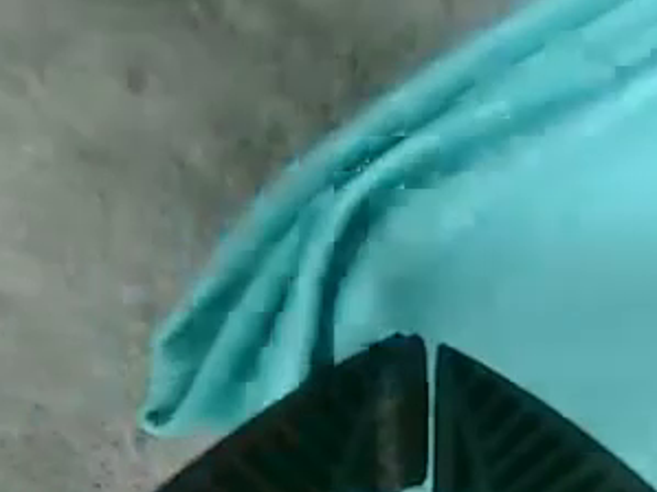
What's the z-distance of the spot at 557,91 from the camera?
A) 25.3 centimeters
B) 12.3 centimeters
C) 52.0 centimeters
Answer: B)
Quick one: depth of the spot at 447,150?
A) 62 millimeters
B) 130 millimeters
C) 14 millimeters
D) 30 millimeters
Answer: B)
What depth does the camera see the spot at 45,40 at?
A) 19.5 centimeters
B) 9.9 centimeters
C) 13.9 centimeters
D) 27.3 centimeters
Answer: C)
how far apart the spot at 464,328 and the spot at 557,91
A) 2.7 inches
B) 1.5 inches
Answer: B)
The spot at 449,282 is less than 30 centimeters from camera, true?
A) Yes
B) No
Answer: A)
